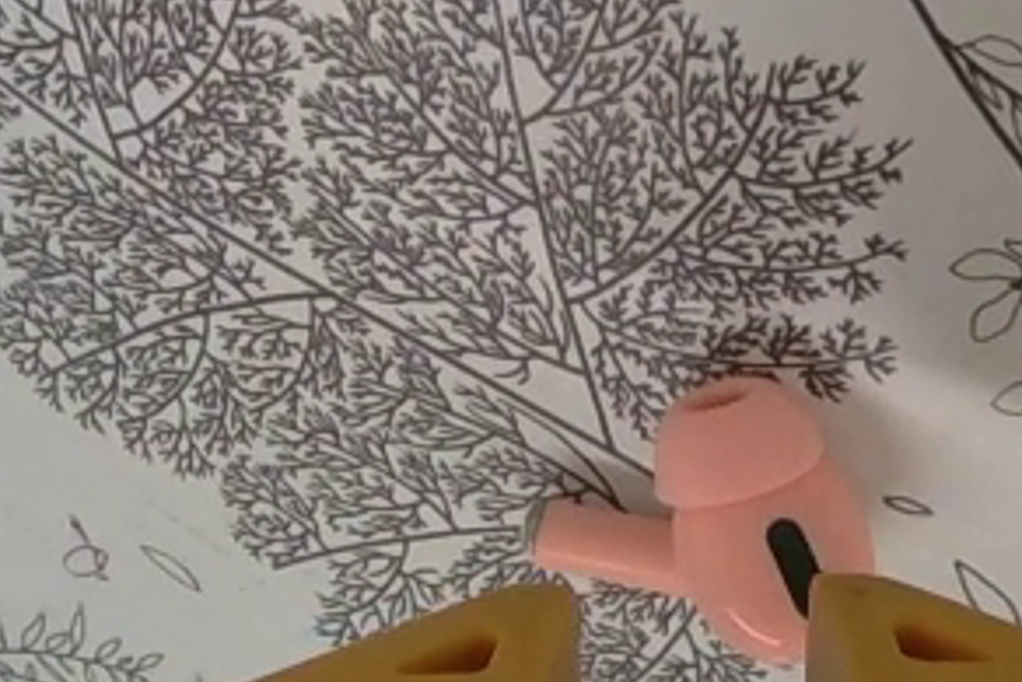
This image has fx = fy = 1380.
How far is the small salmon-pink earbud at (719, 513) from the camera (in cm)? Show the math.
Real size ≈ 1.9 cm
Opposite edges: (684, 597), (772, 387)
Size in pixels = √((772 - 684)² + (597 - 387)²) = 228 px
Depth = focal length · real size / size in pixels = 1380 · 1.9 / 228 = 11.5 cm
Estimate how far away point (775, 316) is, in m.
0.11
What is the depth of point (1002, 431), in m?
0.11
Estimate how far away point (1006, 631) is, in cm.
8.2
